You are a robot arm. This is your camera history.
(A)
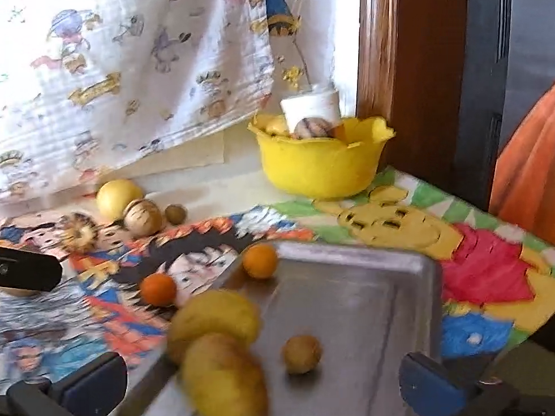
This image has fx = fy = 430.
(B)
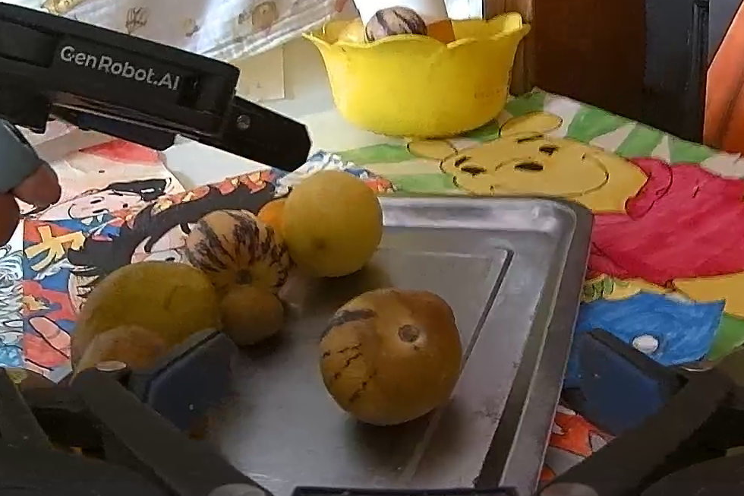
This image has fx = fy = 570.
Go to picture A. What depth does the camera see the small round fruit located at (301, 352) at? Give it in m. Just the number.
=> 0.301
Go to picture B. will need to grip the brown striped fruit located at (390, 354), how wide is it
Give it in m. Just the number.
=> 0.050
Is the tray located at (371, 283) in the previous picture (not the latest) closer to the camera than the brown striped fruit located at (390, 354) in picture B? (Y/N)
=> N
